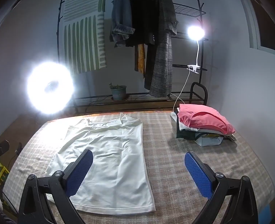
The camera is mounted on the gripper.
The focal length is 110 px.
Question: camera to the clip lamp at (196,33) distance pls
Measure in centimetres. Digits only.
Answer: 55

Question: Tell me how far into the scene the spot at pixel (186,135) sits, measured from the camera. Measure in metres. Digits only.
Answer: 0.37

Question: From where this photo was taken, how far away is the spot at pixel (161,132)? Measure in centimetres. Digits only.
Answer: 45

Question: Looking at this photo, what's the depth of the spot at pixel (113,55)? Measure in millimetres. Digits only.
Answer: 1283

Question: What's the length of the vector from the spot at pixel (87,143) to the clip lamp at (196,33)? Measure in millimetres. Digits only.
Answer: 926

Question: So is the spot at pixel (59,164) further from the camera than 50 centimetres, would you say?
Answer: no

